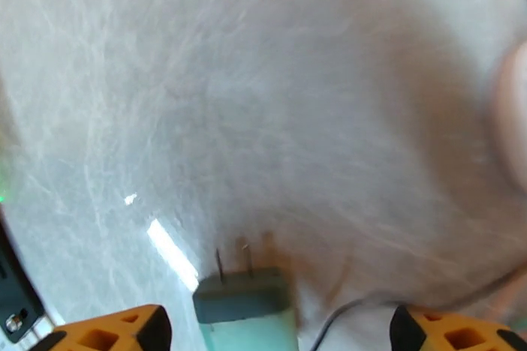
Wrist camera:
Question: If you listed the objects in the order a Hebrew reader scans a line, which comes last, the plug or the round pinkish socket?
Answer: the plug

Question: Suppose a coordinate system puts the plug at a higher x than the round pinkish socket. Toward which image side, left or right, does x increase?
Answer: left

